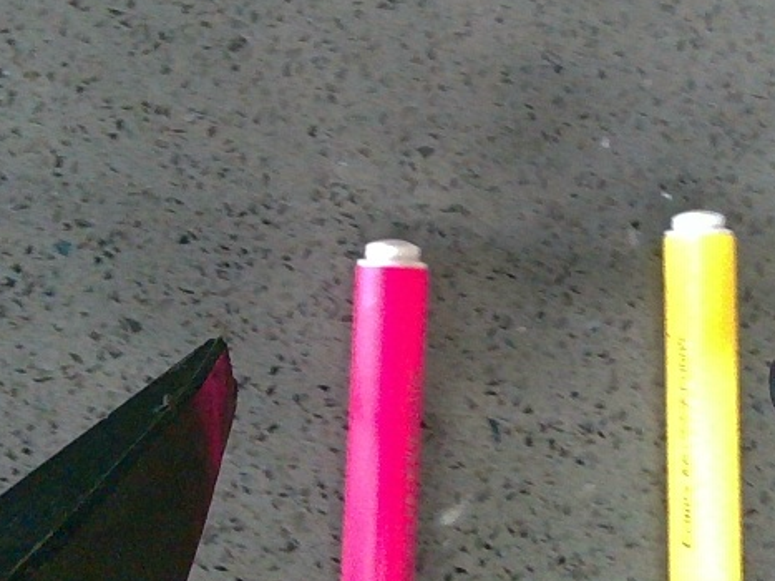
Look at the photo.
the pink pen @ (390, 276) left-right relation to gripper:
left
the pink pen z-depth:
14.1 cm
